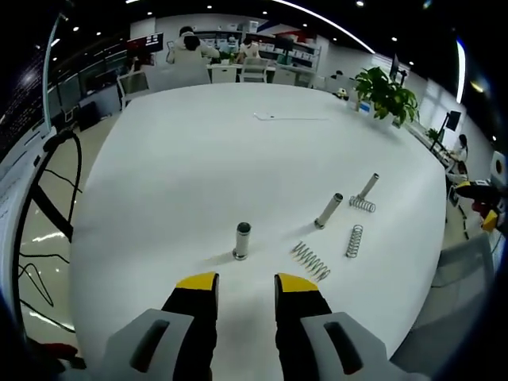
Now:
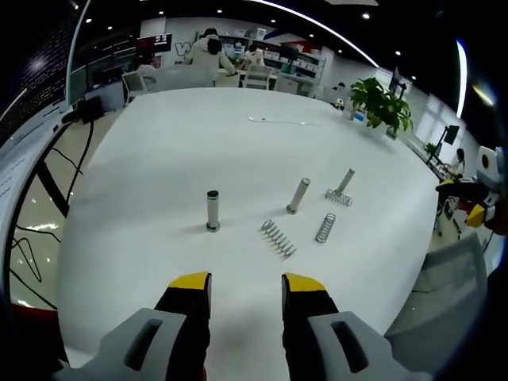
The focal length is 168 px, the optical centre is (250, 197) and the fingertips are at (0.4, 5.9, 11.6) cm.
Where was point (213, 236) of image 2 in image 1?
[242, 265]
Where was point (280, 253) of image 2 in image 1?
[314, 275]
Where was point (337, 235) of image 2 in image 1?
[365, 248]
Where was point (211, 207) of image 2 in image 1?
[241, 241]
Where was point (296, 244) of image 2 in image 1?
[327, 264]
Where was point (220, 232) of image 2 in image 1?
[249, 259]
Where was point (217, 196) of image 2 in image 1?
[248, 231]
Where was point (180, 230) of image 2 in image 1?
[206, 261]
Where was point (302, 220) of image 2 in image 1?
[330, 234]
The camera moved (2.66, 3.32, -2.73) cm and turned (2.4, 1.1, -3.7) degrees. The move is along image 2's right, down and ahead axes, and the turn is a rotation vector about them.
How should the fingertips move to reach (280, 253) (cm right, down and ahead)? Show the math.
In image 1: (314, 275)
Lens distortion: too large to triangulate
Depth ≈ 19.0 cm
Right of the camera ≈ 3.6 cm
Down from the camera ≈ 6.7 cm
From the fingertips = (right, down, depth) − fingertips = (3.6, 6.7, 19.0) − (0.4, 5.9, 11.6) = (3.2, 0.8, 7.4) cm
If I closed now, would that point be between the fingertips? no
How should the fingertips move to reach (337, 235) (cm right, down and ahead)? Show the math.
In image 1: (365, 248)
Lens distortion: too large to triangulate
Depth ≈ 22.0 cm
Right of the camera ≈ 12.9 cm
Down from the camera ≈ 5.6 cm
From the fingertips = (right, down, depth) − fingertips = (12.9, 5.6, 22.0) − (0.4, 5.9, 11.6) = (12.5, -0.3, 10.4) cm
If I closed now, would that point be between the fingertips? no
